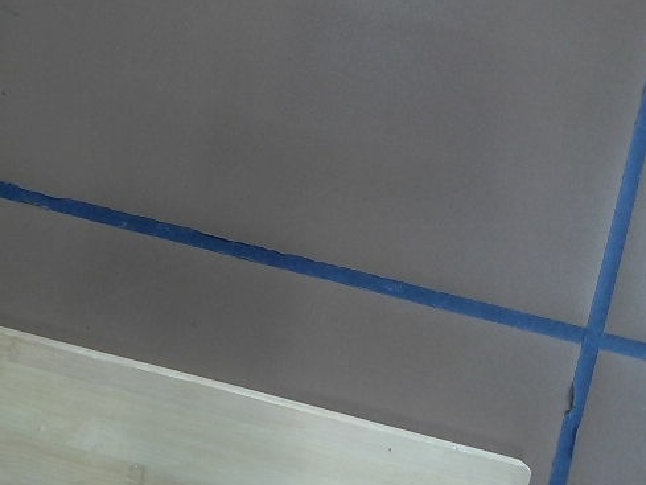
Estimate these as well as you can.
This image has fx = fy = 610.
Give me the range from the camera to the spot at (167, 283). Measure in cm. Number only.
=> 36.7
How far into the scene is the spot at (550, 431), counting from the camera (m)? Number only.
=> 0.368
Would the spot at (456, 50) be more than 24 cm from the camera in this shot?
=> yep
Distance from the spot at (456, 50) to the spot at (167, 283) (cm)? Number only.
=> 22.6
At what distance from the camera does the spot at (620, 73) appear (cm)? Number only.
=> 38.0
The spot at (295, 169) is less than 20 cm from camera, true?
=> nope
